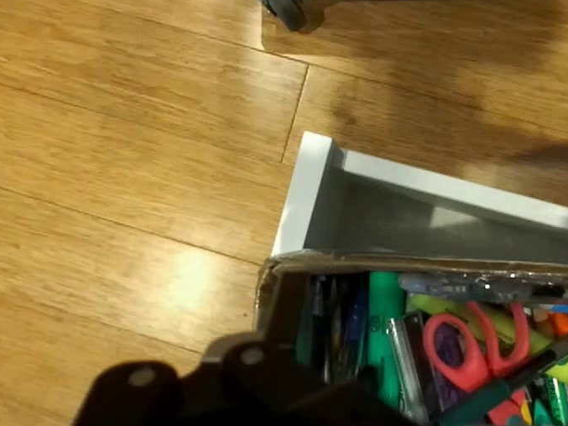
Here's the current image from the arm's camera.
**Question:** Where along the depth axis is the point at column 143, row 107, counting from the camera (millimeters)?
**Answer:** About 887mm from the camera.

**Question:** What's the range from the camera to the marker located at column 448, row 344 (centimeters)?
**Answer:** Its depth is about 28.7cm.

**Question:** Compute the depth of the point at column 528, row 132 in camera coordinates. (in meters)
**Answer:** The depth is 0.766m.

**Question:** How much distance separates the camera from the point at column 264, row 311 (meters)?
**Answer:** Close to 0.263m.

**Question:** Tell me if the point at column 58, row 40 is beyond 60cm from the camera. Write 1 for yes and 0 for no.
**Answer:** 1

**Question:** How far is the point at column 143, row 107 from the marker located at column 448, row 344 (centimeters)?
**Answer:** I'd say 69.0cm.

